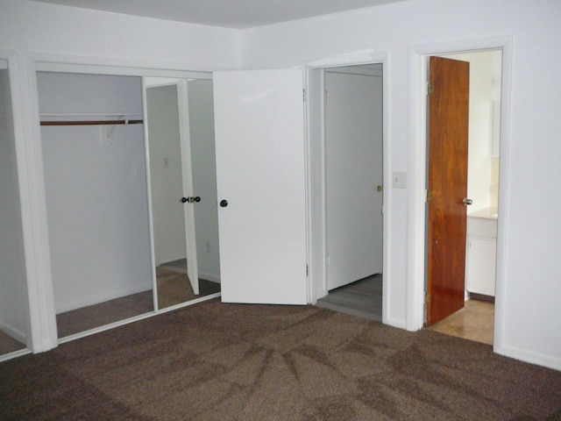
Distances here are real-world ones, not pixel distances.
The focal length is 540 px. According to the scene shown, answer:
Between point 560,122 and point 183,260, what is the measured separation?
10.4 feet

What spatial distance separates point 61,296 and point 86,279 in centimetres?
25

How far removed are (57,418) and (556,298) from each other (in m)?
2.99

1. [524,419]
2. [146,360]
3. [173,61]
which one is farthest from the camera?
[173,61]

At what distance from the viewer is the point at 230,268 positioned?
4742 millimetres

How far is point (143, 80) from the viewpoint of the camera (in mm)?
4230

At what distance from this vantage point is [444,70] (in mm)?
3975

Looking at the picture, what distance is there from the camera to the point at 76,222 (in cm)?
474

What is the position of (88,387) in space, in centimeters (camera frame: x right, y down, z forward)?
(-117, 108, 329)

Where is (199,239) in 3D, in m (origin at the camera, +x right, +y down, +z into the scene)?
(-0.75, 0.27, 4.97)

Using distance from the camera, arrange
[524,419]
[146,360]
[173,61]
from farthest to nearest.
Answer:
[173,61] > [146,360] > [524,419]

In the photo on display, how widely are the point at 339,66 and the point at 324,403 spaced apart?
2.58 m

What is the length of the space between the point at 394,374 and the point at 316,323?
1.03 metres

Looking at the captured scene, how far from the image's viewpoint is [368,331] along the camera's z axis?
4.05 meters

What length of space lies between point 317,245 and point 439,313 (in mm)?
1214

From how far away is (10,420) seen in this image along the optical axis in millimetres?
2941

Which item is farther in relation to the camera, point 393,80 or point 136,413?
point 393,80

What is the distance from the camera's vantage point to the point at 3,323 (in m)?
4.28

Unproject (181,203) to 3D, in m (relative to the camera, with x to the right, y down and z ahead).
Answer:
(-0.87, -0.06, 4.70)

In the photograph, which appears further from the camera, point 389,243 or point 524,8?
point 389,243

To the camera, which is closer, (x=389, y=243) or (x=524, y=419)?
(x=524, y=419)

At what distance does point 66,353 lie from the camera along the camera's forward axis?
12.4ft

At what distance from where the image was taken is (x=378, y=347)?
12.3 feet
